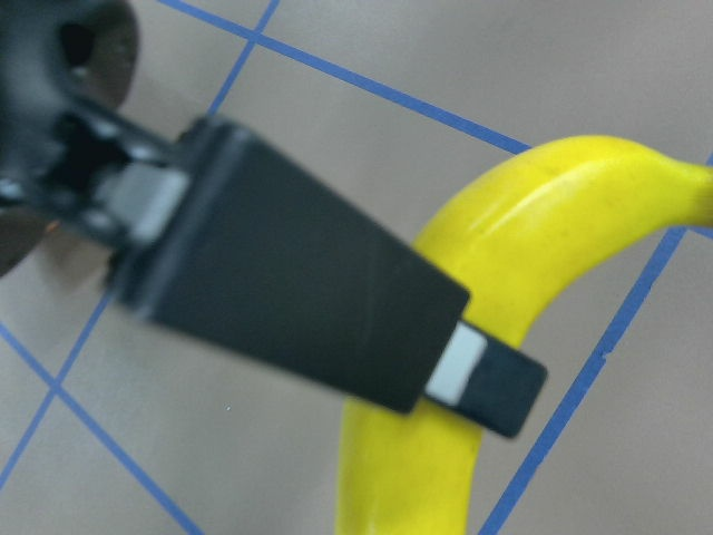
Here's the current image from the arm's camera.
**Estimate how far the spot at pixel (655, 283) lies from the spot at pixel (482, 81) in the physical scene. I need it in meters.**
about 0.196 meters

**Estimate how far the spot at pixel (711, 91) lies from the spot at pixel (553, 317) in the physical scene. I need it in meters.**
about 0.183 meters

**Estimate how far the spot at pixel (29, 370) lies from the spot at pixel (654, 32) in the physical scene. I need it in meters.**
about 0.640 meters

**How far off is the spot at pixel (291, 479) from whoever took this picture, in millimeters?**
about 407 millimeters

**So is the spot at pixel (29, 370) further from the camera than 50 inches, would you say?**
no

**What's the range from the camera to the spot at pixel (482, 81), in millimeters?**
about 404 millimeters

